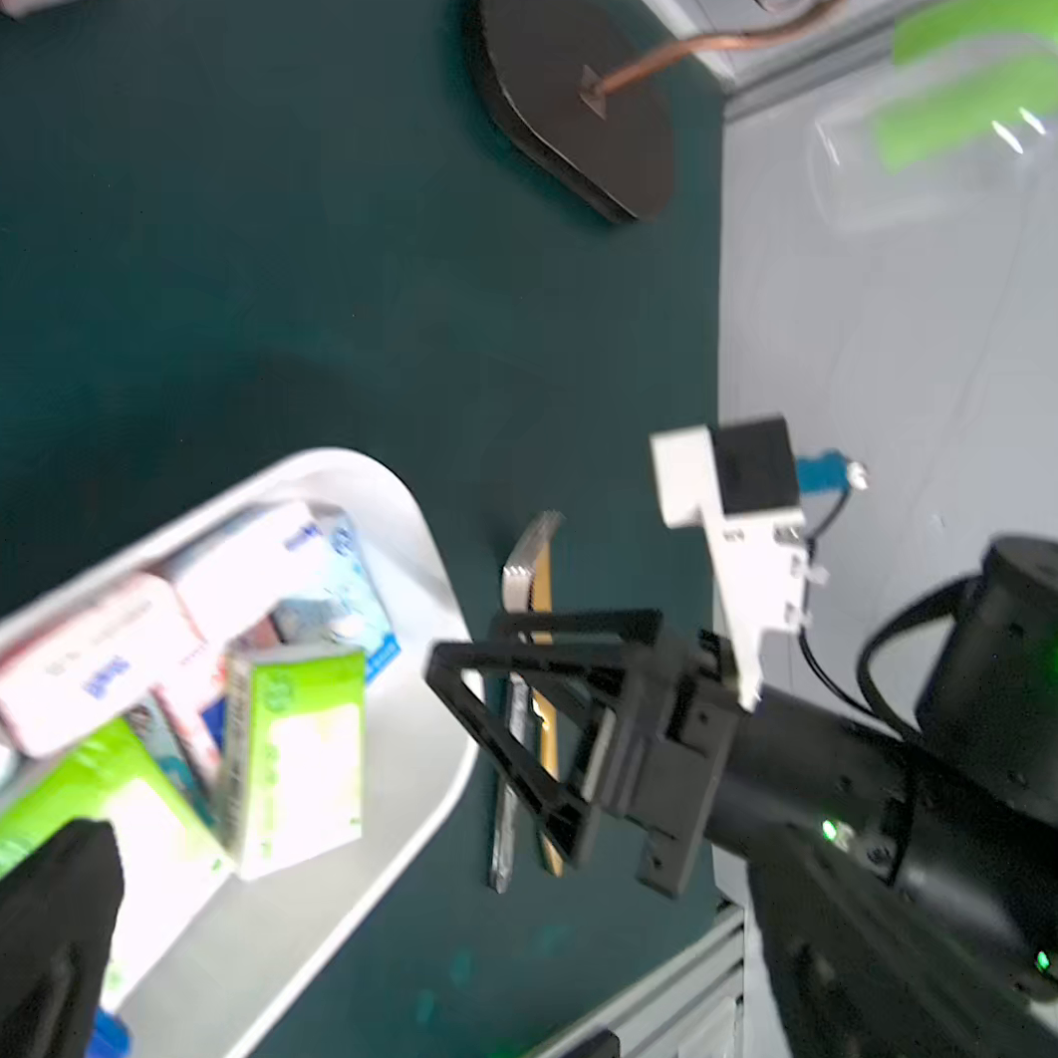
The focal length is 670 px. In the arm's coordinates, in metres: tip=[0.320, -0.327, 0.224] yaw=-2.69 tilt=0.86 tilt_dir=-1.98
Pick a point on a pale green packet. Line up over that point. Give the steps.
Pale green packet: at (106, 783)
Spot straight below the gripper: (131, 690)
Gap right in the picture ~ -0.003 m
Gap up in the picture ~ -0.027 m
Picture right, in the arm's axes = (cos(yaw), sin(yaw)) = (cos(-2.69), sin(-2.69)) = (-0.900, -0.436)
Picture up, in the arm's axes = (-sin(yaw), cos(yaw)) = (0.436, -0.900)
Move = gap right * picture right + gap up * picture up = -0.003 * (-0.900, -0.436) + (-0.027) * (0.436, -0.900) = (-0.009, 0.026) m
New position = tip + move = (0.320, -0.327) + (-0.009, 0.026) = (0.311, -0.301) m
Distance to move = sqrt((-0.009)**2 + 0.026**2) = 0.028 m
Lined up already (within 0.02 m)? 0.028 >= 0.02, so no
